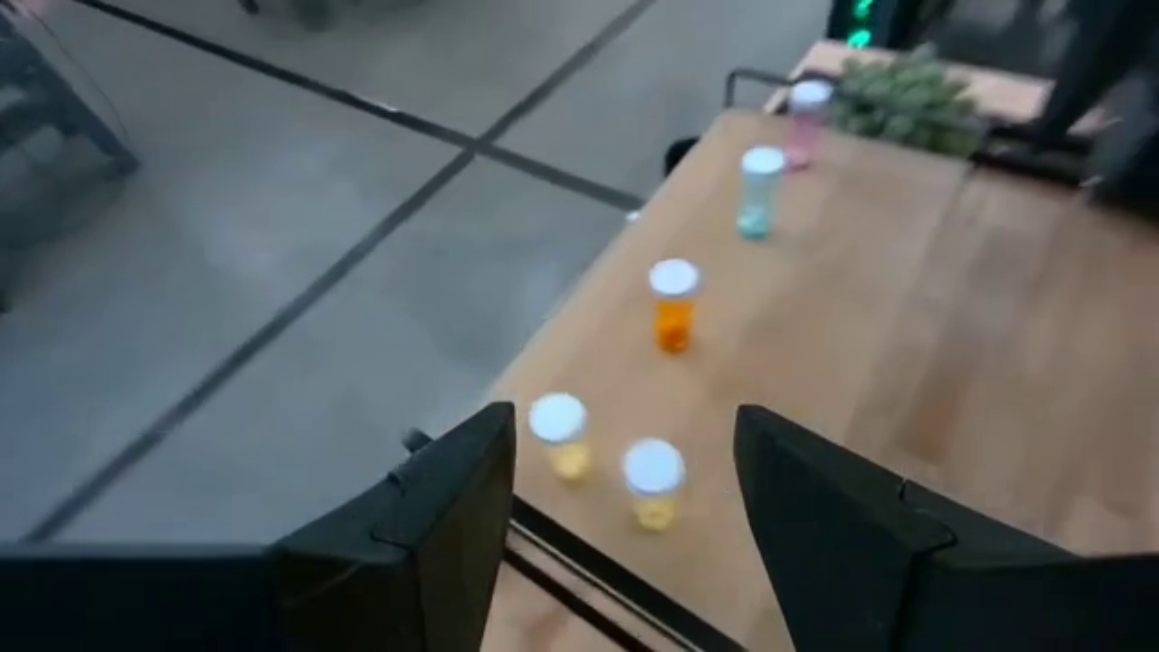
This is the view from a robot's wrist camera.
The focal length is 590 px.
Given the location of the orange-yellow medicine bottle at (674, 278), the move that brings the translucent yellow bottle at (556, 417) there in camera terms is 2.5 inches right, 2.8 inches up and 1.7 inches forward.
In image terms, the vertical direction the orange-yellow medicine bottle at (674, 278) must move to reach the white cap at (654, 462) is down.
